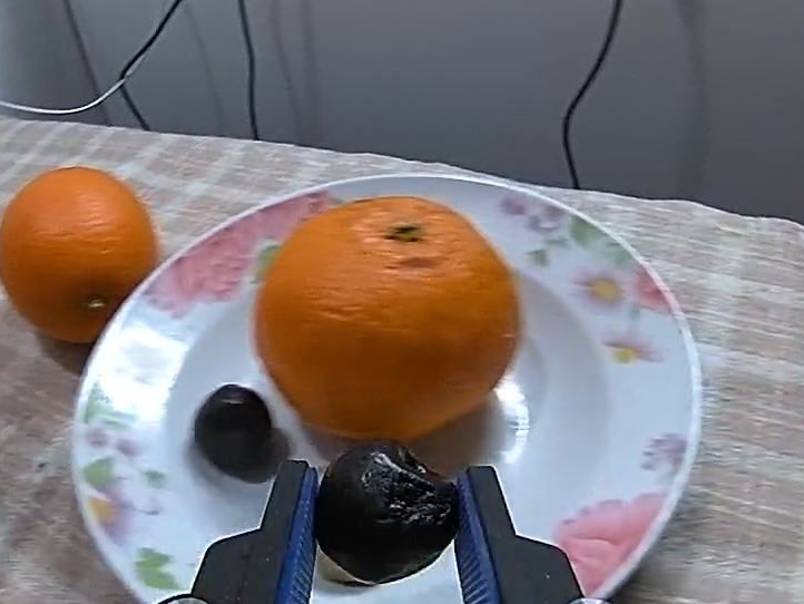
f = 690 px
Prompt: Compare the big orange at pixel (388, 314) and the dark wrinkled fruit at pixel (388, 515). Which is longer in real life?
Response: The big orange.

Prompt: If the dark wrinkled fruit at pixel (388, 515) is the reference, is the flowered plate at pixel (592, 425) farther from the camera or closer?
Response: Farther.

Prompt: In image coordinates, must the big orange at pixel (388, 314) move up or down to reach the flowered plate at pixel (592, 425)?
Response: Down.

